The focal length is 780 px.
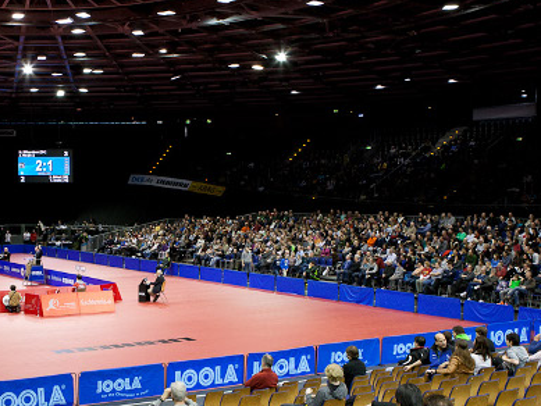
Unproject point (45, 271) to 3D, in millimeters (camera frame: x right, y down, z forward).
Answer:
(-10512, 3215, 35420)

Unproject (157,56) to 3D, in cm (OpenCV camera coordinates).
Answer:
(-476, -620, 3268)

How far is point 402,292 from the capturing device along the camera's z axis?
26.9 meters

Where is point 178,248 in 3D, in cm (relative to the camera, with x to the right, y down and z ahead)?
(-511, 251, 4293)

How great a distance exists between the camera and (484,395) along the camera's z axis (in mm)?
10719

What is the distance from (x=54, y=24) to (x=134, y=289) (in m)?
12.2

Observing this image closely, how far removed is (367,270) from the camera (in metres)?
31.2

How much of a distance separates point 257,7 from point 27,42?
408 inches

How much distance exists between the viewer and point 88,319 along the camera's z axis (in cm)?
2525

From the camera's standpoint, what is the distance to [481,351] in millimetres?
13800

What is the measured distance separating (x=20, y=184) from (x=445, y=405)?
56.7 metres

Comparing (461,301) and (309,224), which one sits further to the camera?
(309,224)

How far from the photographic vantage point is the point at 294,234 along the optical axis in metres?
40.0

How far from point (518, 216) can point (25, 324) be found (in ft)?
77.3

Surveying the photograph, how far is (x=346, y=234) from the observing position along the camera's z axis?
37369 mm

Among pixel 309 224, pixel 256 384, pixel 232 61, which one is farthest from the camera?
pixel 309 224

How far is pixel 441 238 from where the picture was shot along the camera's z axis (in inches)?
1298

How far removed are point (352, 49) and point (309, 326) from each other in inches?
504

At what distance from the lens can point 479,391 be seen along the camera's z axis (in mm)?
11560

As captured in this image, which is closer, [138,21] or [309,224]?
[138,21]

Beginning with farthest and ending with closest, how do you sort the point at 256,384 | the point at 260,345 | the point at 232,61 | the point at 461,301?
the point at 232,61 → the point at 461,301 → the point at 260,345 → the point at 256,384

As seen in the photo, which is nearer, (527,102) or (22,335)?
(22,335)

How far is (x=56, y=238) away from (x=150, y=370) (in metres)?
41.5
